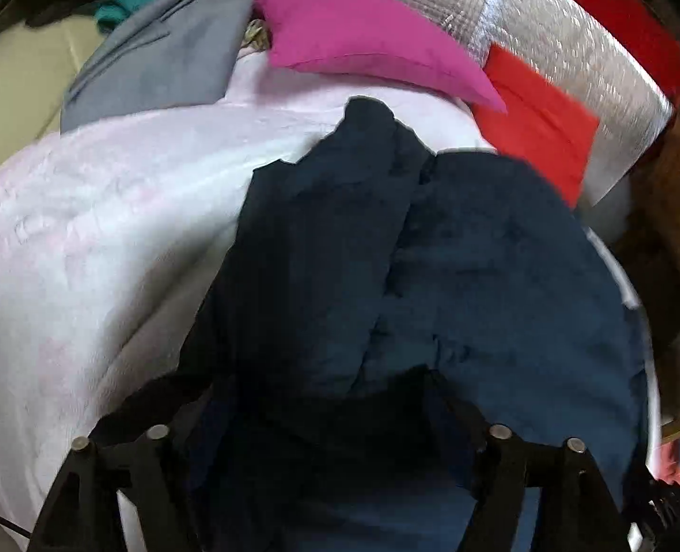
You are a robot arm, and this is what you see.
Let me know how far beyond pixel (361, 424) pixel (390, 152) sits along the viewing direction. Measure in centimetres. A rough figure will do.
About 9 cm.
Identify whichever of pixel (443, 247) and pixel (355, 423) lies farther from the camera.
Pixel (443, 247).
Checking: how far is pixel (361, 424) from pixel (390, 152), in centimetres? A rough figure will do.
About 17 cm.
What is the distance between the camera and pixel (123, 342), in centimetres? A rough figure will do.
About 13 cm.
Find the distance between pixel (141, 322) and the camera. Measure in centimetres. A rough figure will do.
About 14 cm.
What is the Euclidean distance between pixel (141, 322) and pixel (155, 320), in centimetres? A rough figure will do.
About 1 cm.
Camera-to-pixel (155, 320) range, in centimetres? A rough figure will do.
About 14 cm.
